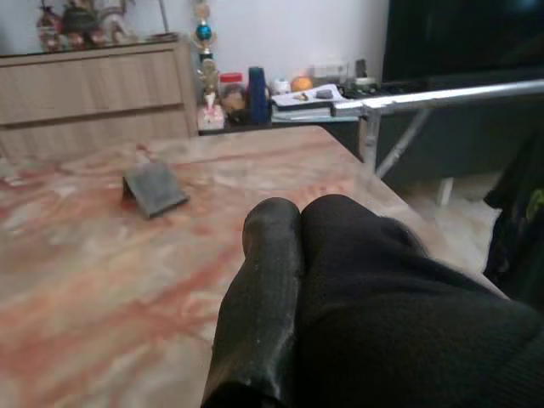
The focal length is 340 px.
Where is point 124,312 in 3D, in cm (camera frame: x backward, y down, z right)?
(-27.7, 8.6, -12.0)

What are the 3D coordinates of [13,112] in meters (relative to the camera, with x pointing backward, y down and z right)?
(-0.909, -0.255, -0.699)

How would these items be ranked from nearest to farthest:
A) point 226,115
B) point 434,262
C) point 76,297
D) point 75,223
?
point 434,262, point 76,297, point 75,223, point 226,115

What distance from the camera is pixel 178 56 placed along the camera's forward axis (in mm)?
929

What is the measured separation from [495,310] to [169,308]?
0.830 ft

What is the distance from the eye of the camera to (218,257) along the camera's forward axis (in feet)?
1.09

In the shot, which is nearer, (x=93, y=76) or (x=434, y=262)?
(x=434, y=262)

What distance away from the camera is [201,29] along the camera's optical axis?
1.38 meters

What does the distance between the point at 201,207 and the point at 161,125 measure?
0.69m

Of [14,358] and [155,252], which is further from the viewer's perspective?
[155,252]

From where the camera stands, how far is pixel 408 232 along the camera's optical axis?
96mm

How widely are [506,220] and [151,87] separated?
953 millimetres

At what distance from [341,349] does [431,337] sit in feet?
0.06

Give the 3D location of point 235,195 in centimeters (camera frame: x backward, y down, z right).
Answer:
(-44.9, -1.4, -4.8)

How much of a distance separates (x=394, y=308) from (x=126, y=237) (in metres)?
0.35

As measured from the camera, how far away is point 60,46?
3.037 ft

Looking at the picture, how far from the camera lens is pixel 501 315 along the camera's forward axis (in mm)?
69

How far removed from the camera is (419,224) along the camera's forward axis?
1.226 ft

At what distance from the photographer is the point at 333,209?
0.10 metres

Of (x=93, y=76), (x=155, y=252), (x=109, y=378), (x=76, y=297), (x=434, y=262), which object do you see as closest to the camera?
(x=434, y=262)

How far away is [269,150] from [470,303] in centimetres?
54.7

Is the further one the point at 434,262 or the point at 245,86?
the point at 245,86

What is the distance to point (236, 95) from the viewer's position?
1348mm
